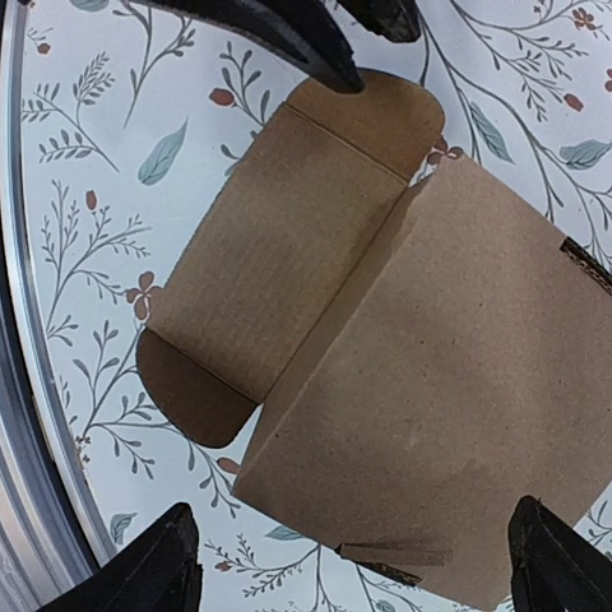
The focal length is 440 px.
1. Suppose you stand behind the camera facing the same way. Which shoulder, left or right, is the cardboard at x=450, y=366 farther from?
left
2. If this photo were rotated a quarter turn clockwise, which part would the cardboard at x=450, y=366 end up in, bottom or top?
bottom
